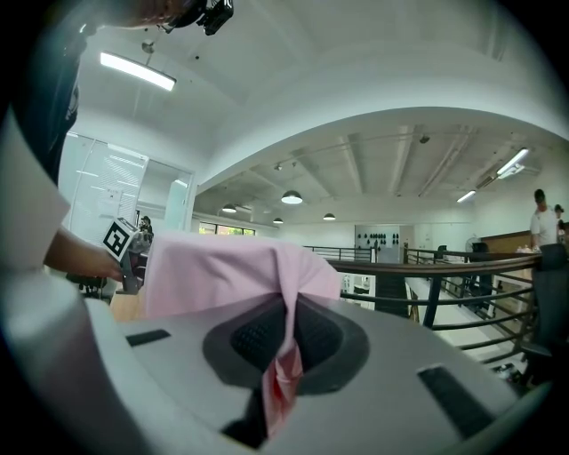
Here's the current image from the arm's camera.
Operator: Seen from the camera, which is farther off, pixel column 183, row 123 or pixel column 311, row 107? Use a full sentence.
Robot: Between pixel column 183, row 123 and pixel column 311, row 107, the object deeper in the scene is pixel column 183, row 123.
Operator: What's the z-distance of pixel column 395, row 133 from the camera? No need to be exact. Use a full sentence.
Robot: Looking through the camera, pixel column 395, row 133 is about 236cm away.
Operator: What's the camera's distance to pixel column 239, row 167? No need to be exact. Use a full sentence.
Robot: In this image, the depth of pixel column 239, row 167 is roughly 190cm.
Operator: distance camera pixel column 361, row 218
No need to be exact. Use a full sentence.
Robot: Pixel column 361, row 218 lies at roughly 607cm from the camera.
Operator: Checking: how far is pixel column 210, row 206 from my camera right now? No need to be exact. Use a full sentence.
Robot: From the lens, pixel column 210, row 206 is about 556cm away.
